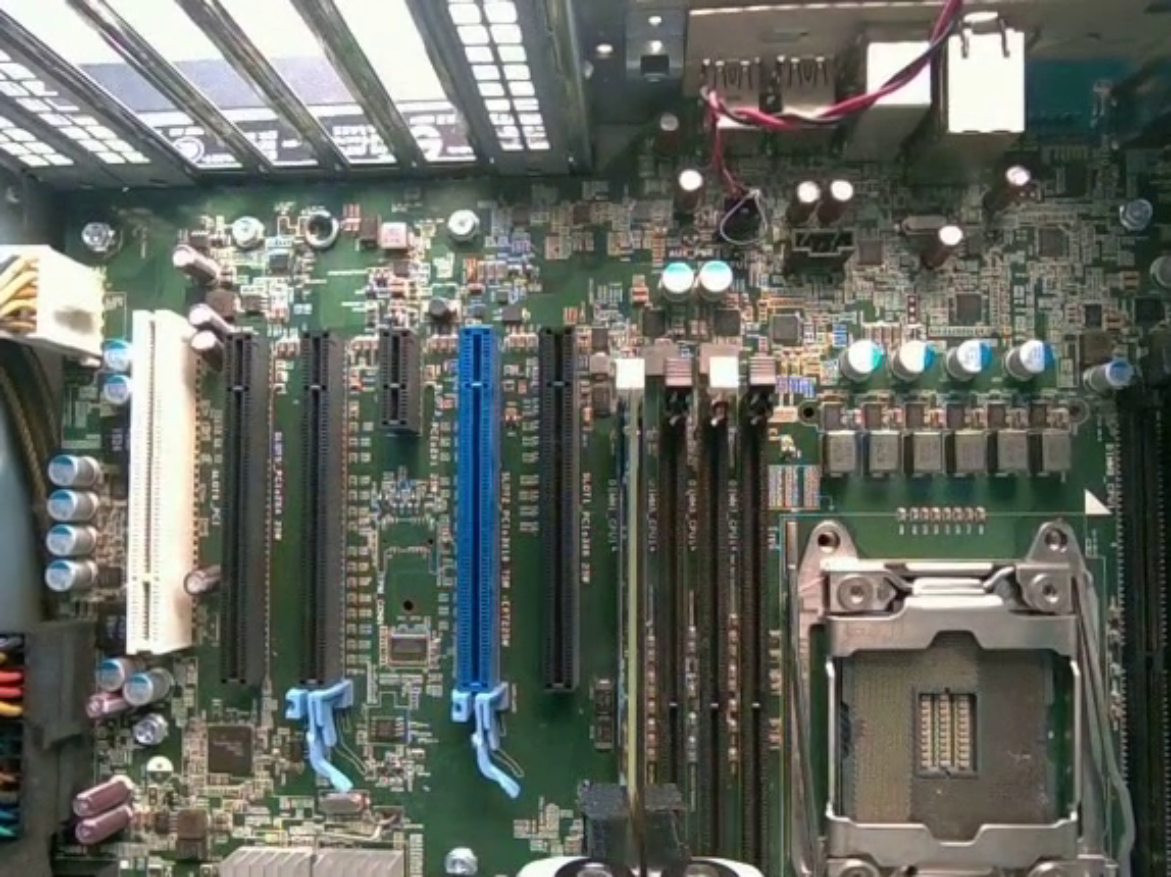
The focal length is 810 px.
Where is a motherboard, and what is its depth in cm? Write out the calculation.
Position in the image: (517, 498)
Endpoints: (60, 558), (1155, 555)
Apparent span = sqrt((1155 - 60)**2 + (558 - 555)**2) = 1095 px
True span ~ 28.2 cm
Distance = focal length * true span / apparent span = 810 * 28.2 / 1095 = 20.9 cm
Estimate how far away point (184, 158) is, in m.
0.20
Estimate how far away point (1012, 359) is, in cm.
19.9
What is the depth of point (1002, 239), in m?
0.20
